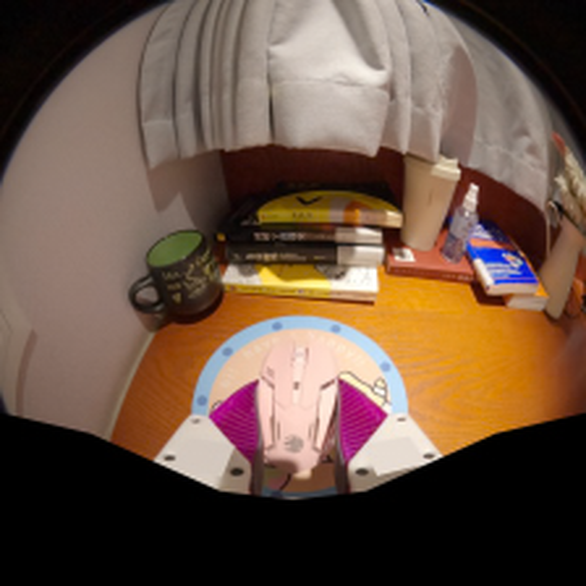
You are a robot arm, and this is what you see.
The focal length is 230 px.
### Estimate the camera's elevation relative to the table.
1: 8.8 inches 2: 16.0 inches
1

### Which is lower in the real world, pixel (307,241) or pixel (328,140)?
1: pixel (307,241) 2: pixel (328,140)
1

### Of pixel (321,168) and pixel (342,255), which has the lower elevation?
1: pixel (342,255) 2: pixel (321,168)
1

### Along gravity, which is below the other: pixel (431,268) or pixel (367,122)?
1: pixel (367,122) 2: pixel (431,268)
2

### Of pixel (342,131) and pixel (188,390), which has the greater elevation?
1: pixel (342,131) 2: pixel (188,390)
1

